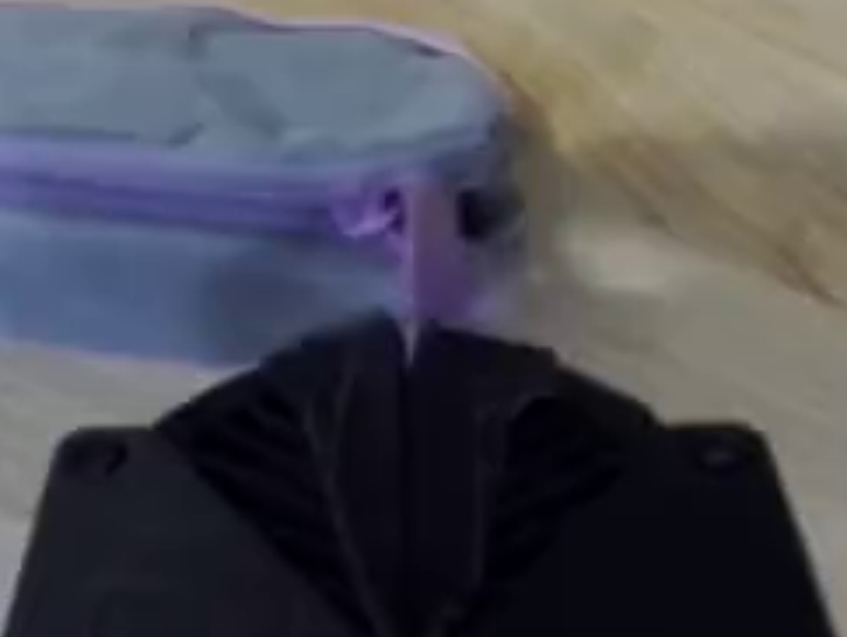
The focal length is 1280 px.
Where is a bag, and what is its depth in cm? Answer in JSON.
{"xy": [169, 183], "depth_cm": 23.2}
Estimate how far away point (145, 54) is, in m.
0.264
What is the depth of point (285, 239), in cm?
23.7
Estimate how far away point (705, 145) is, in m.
0.314
